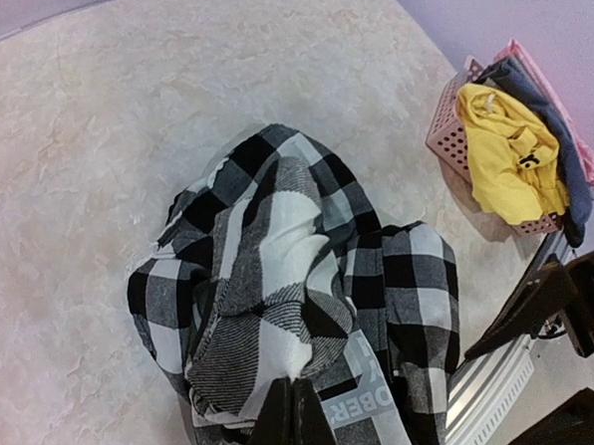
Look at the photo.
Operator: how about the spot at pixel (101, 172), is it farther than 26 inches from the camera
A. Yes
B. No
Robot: B
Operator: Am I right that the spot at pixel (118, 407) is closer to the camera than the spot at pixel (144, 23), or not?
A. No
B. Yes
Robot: B
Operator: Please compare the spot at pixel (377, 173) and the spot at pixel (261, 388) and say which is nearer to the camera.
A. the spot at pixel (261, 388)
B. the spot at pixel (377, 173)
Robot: A
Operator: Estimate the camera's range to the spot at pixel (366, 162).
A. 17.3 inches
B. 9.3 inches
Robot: A
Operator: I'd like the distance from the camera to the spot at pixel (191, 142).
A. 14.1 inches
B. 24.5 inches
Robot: A
